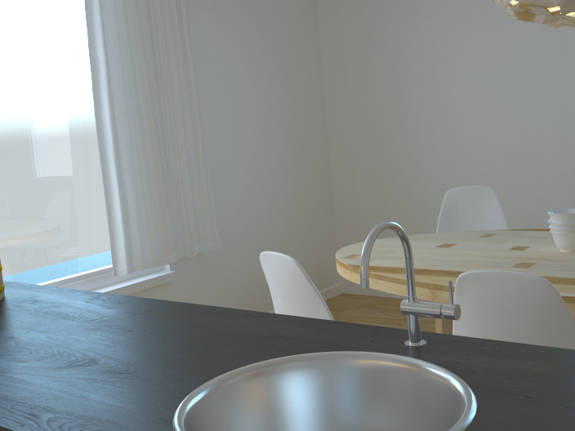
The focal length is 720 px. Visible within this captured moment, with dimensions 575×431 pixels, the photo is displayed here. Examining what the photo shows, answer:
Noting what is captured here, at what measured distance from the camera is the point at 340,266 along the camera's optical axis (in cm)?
311

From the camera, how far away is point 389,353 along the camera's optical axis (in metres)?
1.15

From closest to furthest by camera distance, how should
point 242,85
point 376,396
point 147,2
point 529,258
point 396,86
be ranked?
point 376,396
point 529,258
point 147,2
point 242,85
point 396,86

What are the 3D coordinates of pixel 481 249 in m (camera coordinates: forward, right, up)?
(3.07, 0.82, -0.14)

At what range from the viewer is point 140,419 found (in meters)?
0.99

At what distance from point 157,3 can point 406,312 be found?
10.6ft

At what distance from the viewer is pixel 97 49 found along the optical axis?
12.2ft

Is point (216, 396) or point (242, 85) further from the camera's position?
point (242, 85)

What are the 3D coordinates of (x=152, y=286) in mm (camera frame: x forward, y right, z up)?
(4017, -749, -390)

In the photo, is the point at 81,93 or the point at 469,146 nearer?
the point at 81,93

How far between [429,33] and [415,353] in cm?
397

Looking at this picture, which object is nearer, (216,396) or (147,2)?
(216,396)

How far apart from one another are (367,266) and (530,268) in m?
1.74

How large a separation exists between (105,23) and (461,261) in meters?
2.21

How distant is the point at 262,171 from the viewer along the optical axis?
4.82 metres

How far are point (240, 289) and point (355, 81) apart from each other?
68.2 inches

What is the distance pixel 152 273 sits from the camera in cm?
414

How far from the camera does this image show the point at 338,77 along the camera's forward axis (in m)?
5.28

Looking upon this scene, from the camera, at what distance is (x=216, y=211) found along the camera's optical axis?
4.48 meters

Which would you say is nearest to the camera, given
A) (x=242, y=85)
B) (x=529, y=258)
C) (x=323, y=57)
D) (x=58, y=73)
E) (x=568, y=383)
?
(x=568, y=383)

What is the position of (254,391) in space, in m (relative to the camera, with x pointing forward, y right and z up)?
(1.15, -0.05, -0.27)

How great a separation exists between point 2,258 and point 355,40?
2.90 m

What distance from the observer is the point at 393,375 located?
3.72ft
